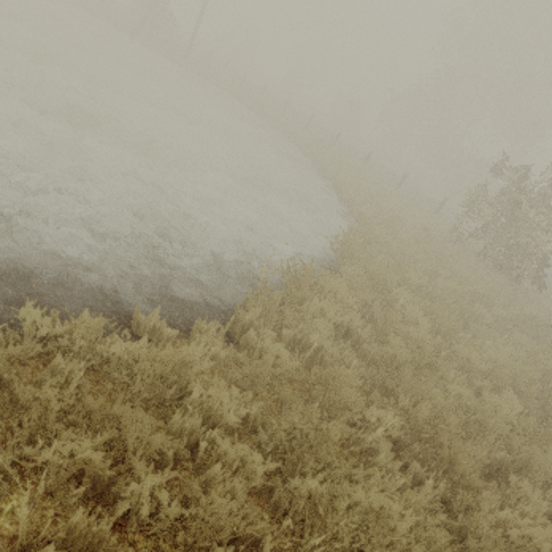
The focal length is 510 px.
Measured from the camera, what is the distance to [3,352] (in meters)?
3.30

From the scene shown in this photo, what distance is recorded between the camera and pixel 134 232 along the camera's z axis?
24.5 ft

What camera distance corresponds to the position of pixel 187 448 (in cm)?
397

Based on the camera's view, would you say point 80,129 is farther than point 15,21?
No

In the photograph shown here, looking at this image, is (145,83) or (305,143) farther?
(305,143)

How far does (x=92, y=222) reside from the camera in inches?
277

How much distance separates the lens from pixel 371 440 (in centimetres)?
526

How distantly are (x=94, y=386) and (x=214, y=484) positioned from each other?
1378 millimetres

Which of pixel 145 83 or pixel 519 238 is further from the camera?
pixel 145 83

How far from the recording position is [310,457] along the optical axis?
13.8ft

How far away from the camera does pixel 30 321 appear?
376cm

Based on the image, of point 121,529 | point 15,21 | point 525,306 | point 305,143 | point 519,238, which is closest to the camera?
point 121,529

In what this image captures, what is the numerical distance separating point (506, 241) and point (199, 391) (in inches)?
584

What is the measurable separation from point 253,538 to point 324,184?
17.2m

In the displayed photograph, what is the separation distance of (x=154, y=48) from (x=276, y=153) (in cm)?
1636

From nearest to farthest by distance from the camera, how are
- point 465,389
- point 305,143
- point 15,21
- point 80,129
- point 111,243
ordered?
point 111,243
point 465,389
point 80,129
point 15,21
point 305,143

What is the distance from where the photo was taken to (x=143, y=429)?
10.4 feet

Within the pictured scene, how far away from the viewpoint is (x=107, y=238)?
681 centimetres

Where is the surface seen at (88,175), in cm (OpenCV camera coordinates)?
(-334, -175, 871)

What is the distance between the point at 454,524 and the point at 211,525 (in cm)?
267

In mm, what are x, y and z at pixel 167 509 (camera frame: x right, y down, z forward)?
(-703, 1503, 3071)
